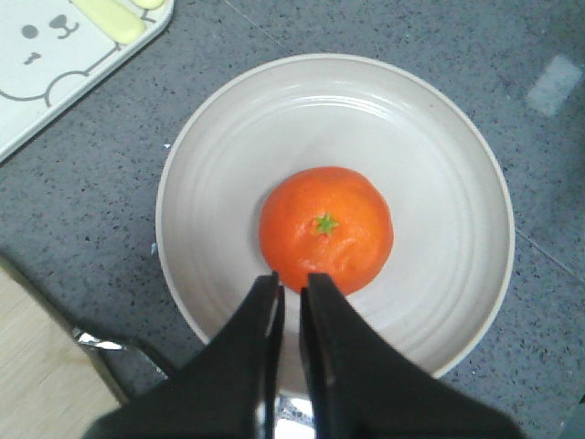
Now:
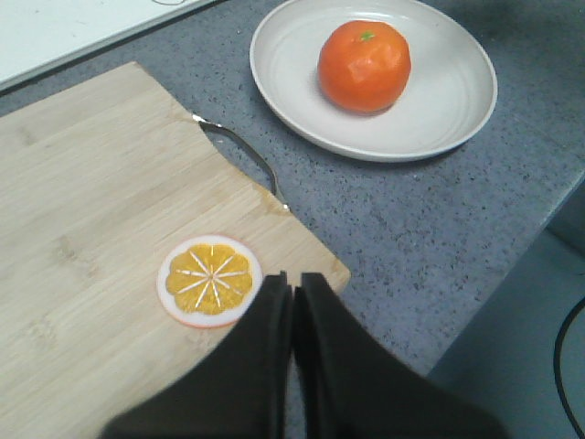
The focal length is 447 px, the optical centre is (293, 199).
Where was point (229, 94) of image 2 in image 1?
[137, 269]
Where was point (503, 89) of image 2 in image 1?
[518, 200]
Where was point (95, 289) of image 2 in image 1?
out of view
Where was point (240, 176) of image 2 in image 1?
out of view
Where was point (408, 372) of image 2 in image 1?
on the gripper
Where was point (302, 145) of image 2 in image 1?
hidden
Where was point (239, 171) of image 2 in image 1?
out of view
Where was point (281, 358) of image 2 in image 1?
on the gripper
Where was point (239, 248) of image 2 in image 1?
out of view
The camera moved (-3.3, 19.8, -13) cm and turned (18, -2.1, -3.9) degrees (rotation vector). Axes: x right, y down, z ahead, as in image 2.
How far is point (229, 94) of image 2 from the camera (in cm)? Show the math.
Match in image 1: (137, 269)
Lens distortion: small
With the camera's turn undone = (137, 269) rotated by (-18, 2.1, 3.9) degrees = (131, 412)
Parallax in y = 412 − 94 = 318 px
Pixels from centre = 412 − 199 = 213 px
Depth = (focal length × move down − pixels from centre × move ahead) ÷ parallax = (447 × 19.8 − 213 × (-13)) ÷ 318 = (8850.6 − (-2769)) ÷ 318 = 11619.6 ÷ 318 = 36.5 cm
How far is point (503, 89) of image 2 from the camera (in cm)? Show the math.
Match in image 1: (518, 200)
Lens distortion: small
With the camera's turn undone = (518, 200) rotated by (-18, 2.1, 3.9) degrees = (547, 364)
Parallax in y = 364 − 89 = 275 px
Pixels from centre = 364 − 199 = 165 px
Depth = (focal length × move down − pixels from centre × move ahead) ÷ parallax = (447 × 19.8 − 165 × (-13)) ÷ 275 = (8850.6 − (-2145)) ÷ 275 = 10995.6 ÷ 275 = 40.0 cm
